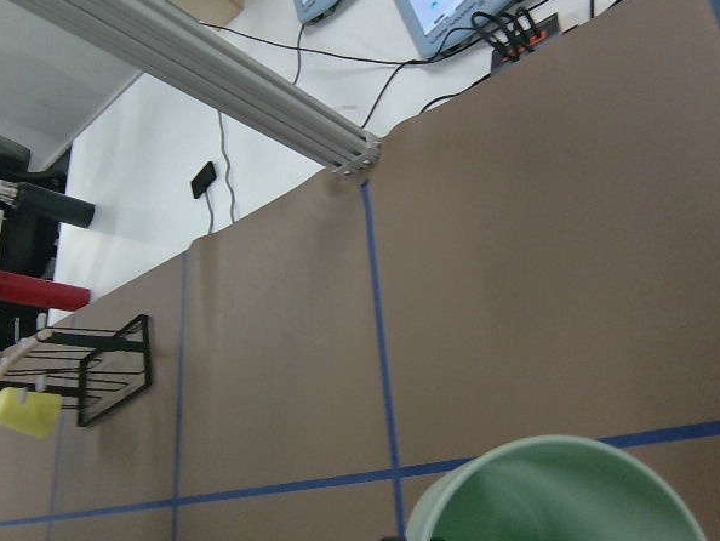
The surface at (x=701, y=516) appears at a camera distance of 41.1 centimeters.
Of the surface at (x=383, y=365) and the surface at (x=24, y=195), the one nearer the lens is the surface at (x=383, y=365).
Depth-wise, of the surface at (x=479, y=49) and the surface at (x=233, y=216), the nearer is the surface at (x=479, y=49).
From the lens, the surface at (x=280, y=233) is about 80.3 centimeters away.
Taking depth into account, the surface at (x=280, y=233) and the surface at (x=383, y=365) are 27.3 centimeters apart.
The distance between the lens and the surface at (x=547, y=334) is 51.7 centimeters.
